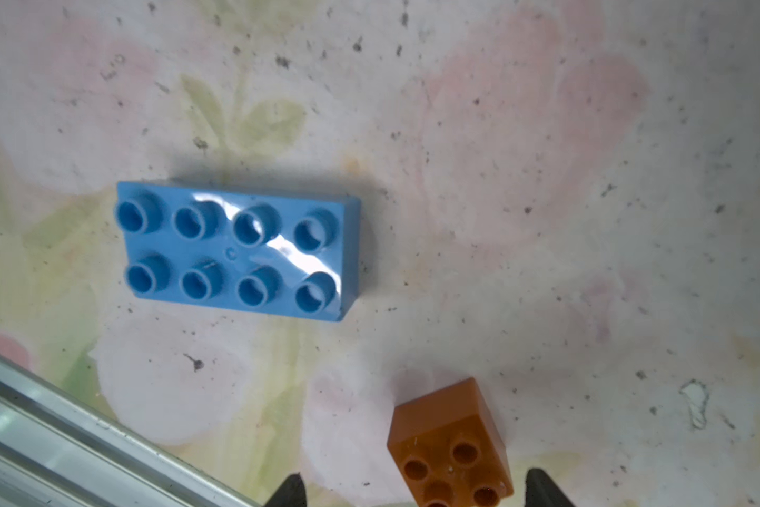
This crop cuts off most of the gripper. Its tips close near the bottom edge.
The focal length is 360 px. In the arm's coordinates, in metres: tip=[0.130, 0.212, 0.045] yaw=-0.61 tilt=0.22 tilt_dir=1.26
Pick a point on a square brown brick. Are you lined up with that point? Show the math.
Square brown brick: at (450, 454)
Going straight down, the gripper lands at: (416, 454)
Gap right in the image: about 0.010 m
Gap up in the image: about 0.002 m
Image right, in the arm's axes = (cos(yaw), sin(yaw)) = (cos(-0.61), sin(-0.61)) = (0.820, -0.573)
Image up, in the arm's axes = (-sin(yaw), cos(yaw)) = (0.573, 0.820)
Move = gap right * image right + gap up * image up = 0.010 * (0.820, -0.573) + 0.002 * (0.573, 0.820) = (0.009, -0.004) m
Goal = tip + move = (0.130, 0.212) + (0.009, -0.004) = (0.139, 0.208) m
Length of the move = sqrt(0.009^2 + (-0.004)^2) = 0.010 m
Lined up (within 0.02 m)? 0.010 < 0.02, so yes
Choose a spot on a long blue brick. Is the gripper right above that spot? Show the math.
Long blue brick: at (239, 247)
Going straight down, the gripper lands at: (416, 454)
Gap right in the image: about -0.049 m
Gap up in the image: about 0.058 m
Image right, in the arm's axes = (cos(yaw), sin(yaw)) = (cos(-0.61), sin(-0.61)) = (0.820, -0.573)
Image up, in the arm's axes = (-sin(yaw), cos(yaw)) = (0.573, 0.820)
Move = gap right * image right + gap up * image up = -0.049 * (0.820, -0.573) + 0.058 * (0.573, 0.820) = (-0.007, 0.076) m
Goal = tip + move = (0.130, 0.212) + (-0.007, 0.076) = (0.123, 0.288) m
Length of the move = sqrt((-0.007)^2 + 0.076^2) = 0.076 m
Lined up (within 0.02 m)? 0.076 >= 0.02, so no
